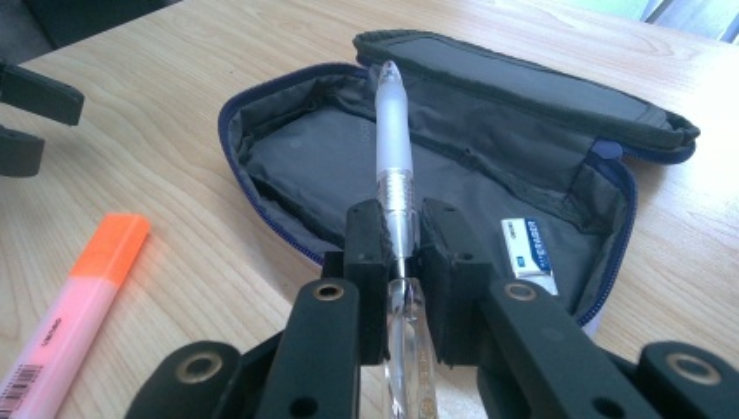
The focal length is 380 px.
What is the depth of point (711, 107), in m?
0.267
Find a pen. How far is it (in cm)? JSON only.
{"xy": [408, 365], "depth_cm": 8.0}
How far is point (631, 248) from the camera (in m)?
0.197
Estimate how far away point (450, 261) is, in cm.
7.4
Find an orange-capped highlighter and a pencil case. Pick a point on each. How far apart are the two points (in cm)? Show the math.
Orange-capped highlighter: at (37, 381), depth ≈ 15.6 cm
Pencil case: at (525, 131), depth ≈ 21.5 cm
Difference across the image ≈ 25.3 cm
Depth difference = 21.5 − 15.6 = 5.9 cm
Total distance = √(difference across the image² + depth difference²) = √(25.3² + 5.9²) = 26.0 cm
